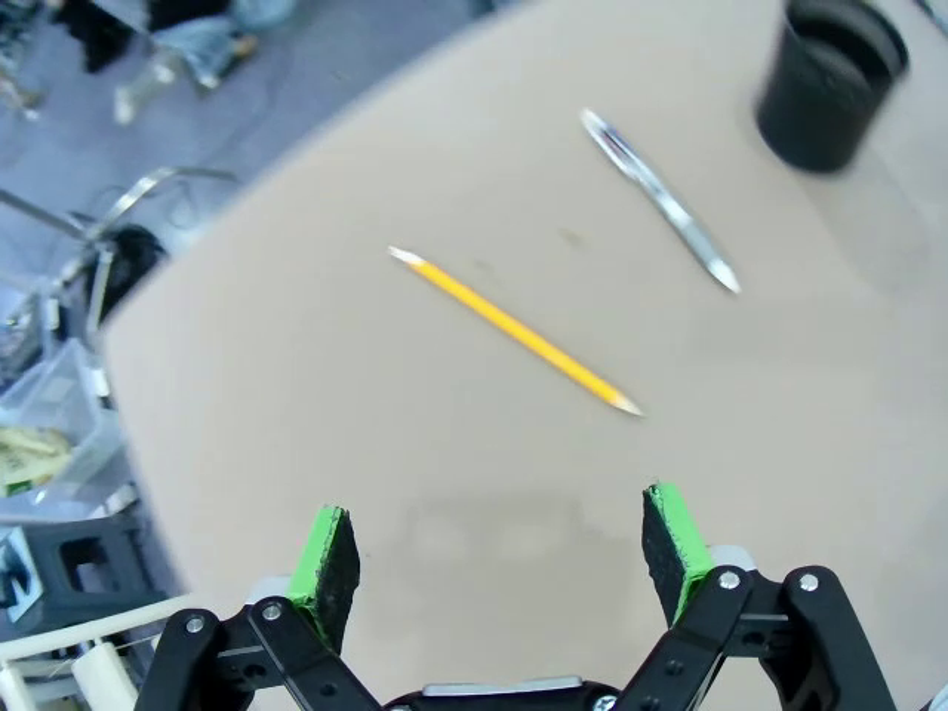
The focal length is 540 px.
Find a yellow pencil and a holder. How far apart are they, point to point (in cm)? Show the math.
Yellow pencil: pixel (516, 331), depth ~ 31.5 cm
Holder: pixel (830, 82), depth ~ 20.9 cm
Difference across the image ~ 20.6 cm
Depth difference = 31.5 - 20.9 = 10.6 cm
Total distance = sqrt(difference across the image**2 + depth difference**2) = sqrt(20.6**2 + 10.6**2) = 23.2 cm
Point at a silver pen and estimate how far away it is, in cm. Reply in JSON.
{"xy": [661, 200], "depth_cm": 30.4}
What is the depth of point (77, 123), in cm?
192.5
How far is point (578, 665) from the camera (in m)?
0.276
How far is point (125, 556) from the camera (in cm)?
131.0
